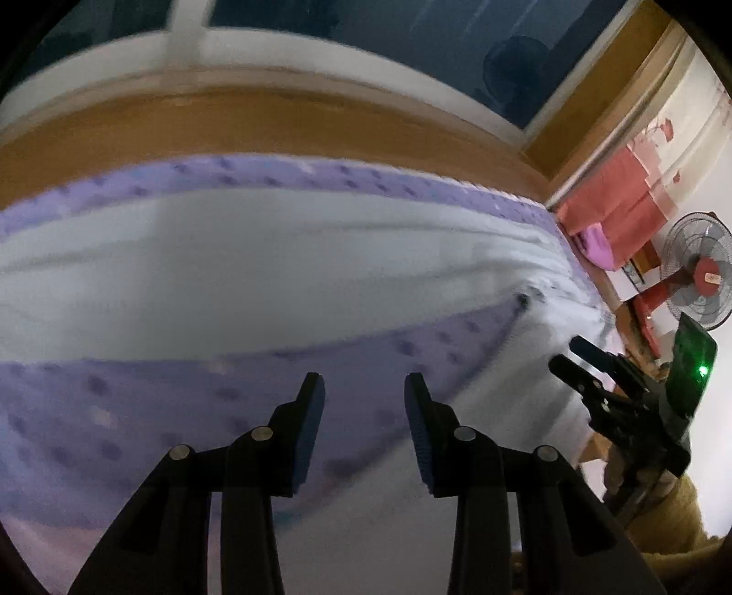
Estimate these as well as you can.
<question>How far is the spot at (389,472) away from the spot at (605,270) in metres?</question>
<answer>Roughly 0.943 meters</answer>
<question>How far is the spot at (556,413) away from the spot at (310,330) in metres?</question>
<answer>Roughly 0.254 meters</answer>
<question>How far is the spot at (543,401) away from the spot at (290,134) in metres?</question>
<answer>Roughly 0.360 meters</answer>
